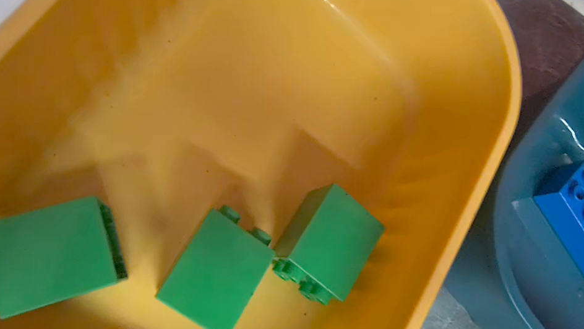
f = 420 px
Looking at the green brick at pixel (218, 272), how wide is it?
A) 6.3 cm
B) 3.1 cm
B

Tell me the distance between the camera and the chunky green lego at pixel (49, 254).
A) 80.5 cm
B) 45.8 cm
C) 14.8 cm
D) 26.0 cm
C

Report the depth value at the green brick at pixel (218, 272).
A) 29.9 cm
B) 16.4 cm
B

